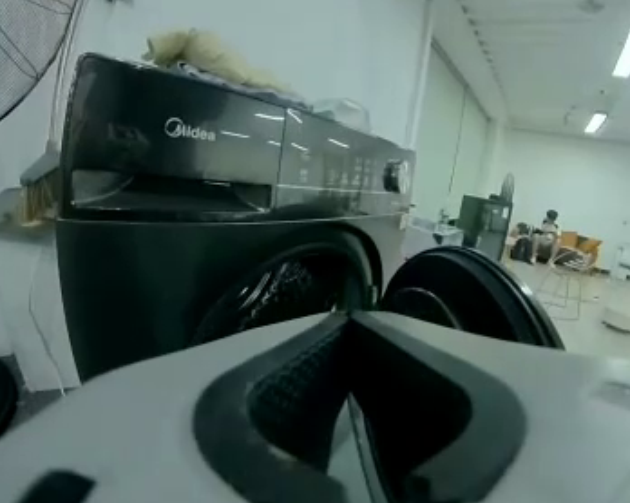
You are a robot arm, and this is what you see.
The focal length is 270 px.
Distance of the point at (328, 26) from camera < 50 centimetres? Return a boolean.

false

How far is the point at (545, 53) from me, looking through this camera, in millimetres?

1928 millimetres

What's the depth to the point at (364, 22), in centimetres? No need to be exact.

120 centimetres

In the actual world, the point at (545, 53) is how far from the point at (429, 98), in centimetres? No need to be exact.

164 centimetres

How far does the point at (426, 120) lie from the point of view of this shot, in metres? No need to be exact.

2.37 metres

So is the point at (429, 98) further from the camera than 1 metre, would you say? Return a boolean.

true

